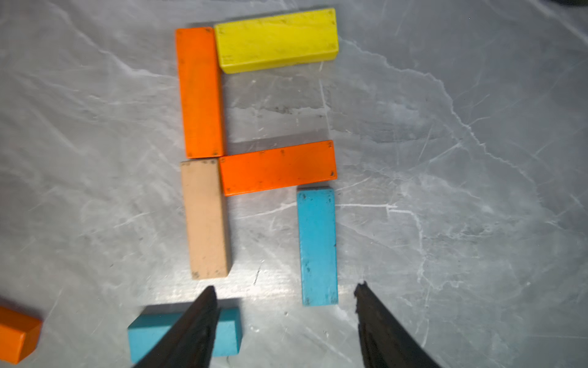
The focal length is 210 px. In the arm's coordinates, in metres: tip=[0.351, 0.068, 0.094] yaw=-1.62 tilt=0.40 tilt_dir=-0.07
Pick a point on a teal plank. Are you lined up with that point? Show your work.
Teal plank: pixel (318, 247)
Spot straight below the gripper: (288, 234)
Offset right in the image ≈ 0.025 m
Offset up in the image ≈ -0.005 m
Image right, in the arm's axes = (cos(yaw), sin(yaw)) = (cos(-1.62), sin(-1.62)) = (-0.049, -0.999)
Image up, in the arm's axes = (-sin(yaw), cos(yaw)) = (0.999, -0.049)
Move = offset right · image right + offset up · image up = 0.025 · (-0.049, -0.999) + (-0.005) · (0.999, -0.049) = (-0.006, -0.025) m
New position = tip + move = (0.351, 0.068) + (-0.006, -0.025) = (0.345, 0.043) m
Distance to move = √((-0.006)² + (-0.025)²) = 0.026 m
Lined up (within 0.02 m)? 0.026 ≥ 0.02, so no
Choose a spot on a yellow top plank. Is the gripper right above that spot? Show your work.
Yellow top plank: pixel (274, 39)
Spot straight below the gripper: (288, 234)
Offset right in the image ≈ -0.011 m
Offset up in the image ≈ 0.145 m
Image right, in the arm's axes = (cos(yaw), sin(yaw)) = (cos(-1.62), sin(-1.62)) = (-0.049, -0.999)
Image up, in the arm's axes = (-sin(yaw), cos(yaw)) = (0.999, -0.049)
Move = offset right · image right + offset up · image up = -0.011 · (-0.049, -0.999) + 0.145 · (0.999, -0.049) = (0.145, 0.004) m
New position = tip + move = (0.351, 0.068) + (0.145, 0.004) = (0.496, 0.072) m
Distance to move = √(0.145² + 0.004²) = 0.145 m
Lined up (within 0.02 m)? 0.145 ≥ 0.02, so no
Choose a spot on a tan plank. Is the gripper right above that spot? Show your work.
Tan plank: pixel (207, 223)
Spot straight below the gripper: (288, 234)
Offset right in the image ≈ -0.065 m
Offset up in the image ≈ 0.014 m
Image right, in the arm's axes = (cos(yaw), sin(yaw)) = (cos(-1.62), sin(-1.62)) = (-0.049, -0.999)
Image up, in the arm's axes = (-sin(yaw), cos(yaw)) = (0.999, -0.049)
Move = offset right · image right + offset up · image up = -0.065 · (-0.049, -0.999) + 0.014 · (0.999, -0.049) = (0.017, 0.064) m
New position = tip + move = (0.351, 0.068) + (0.017, 0.064) = (0.368, 0.132) m
Distance to move = √(0.017² + 0.064²) = 0.066 m
Lined up (within 0.02 m)? 0.066 ≥ 0.02, so no
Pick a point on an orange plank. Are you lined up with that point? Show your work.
Orange plank: pixel (198, 80)
Spot straight below the gripper: (288, 234)
Offset right in the image ≈ -0.068 m
Offset up in the image ≈ 0.117 m
Image right, in the arm's axes = (cos(yaw), sin(yaw)) = (cos(-1.62), sin(-1.62)) = (-0.049, -0.999)
Image up, in the arm's axes = (-sin(yaw), cos(yaw)) = (0.999, -0.049)
Move = offset right · image right + offset up · image up = -0.068 · (-0.049, -0.999) + 0.117 · (0.999, -0.049) = (0.120, 0.062) m
New position = tip + move = (0.351, 0.068) + (0.120, 0.062) = (0.471, 0.130) m
Distance to move = √(0.120² + 0.062²) = 0.135 m
Lined up (within 0.02 m)? 0.135 ≥ 0.02, so no
